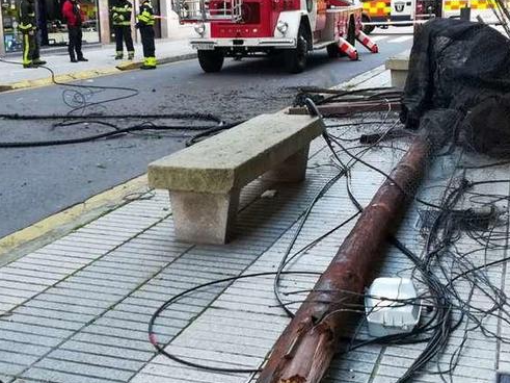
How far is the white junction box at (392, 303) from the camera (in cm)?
385.4
